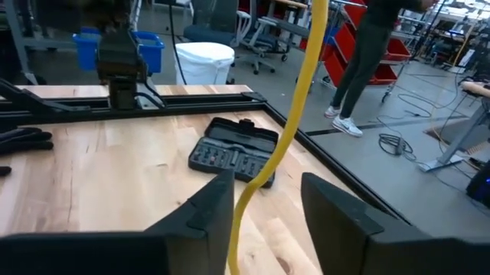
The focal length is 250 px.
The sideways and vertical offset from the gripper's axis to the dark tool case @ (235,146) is 3.3 cm left and 12.9 cm down.
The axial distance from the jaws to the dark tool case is 35.3 cm.
